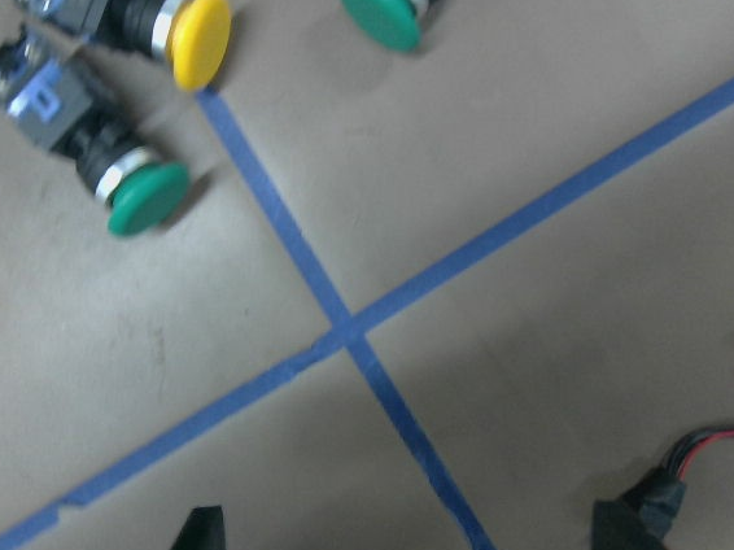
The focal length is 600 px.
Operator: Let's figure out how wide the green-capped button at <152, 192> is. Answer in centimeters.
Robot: To grasp the green-capped button at <152, 192>, the gripper must open about 3.4 cm.
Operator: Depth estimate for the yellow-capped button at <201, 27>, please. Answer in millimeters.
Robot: The yellow-capped button at <201, 27> is at a depth of 225 mm.
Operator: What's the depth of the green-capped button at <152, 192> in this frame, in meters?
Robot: Along the camera's viewing axis, the green-capped button at <152, 192> is 0.228 m out.
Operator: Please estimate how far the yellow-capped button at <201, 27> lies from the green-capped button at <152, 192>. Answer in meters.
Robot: A straight line from the yellow-capped button at <201, 27> to the green-capped button at <152, 192> would be 0.064 m long.
